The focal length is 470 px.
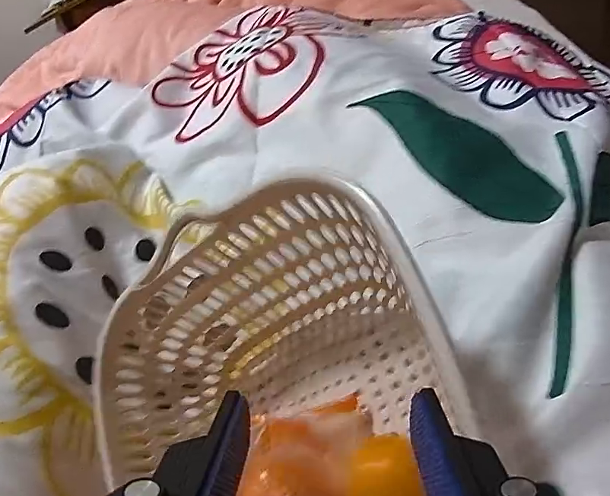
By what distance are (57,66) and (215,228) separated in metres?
0.873

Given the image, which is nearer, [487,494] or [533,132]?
[487,494]

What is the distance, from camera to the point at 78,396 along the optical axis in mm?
201

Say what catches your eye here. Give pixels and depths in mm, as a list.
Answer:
- yellow-orange round fruit [385,484]: 148 mm
- white plastic basket [258,268]: 210 mm

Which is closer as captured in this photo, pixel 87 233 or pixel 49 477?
pixel 49 477

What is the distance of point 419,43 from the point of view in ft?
1.472

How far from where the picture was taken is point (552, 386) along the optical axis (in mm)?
168

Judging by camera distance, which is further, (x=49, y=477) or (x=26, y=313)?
(x=26, y=313)

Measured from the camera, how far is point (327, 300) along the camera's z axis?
0.213m

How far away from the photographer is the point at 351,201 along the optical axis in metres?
0.165

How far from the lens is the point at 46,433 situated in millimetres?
175

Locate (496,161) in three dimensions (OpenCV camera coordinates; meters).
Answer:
(0.110, -0.052, 0.253)

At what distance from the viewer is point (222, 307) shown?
0.219m

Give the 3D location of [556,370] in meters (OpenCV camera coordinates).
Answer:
(0.106, 0.050, 0.172)

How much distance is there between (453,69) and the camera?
392 millimetres

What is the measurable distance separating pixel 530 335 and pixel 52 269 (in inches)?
9.85

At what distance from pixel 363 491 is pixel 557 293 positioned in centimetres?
12.3

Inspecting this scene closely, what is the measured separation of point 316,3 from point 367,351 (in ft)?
2.113
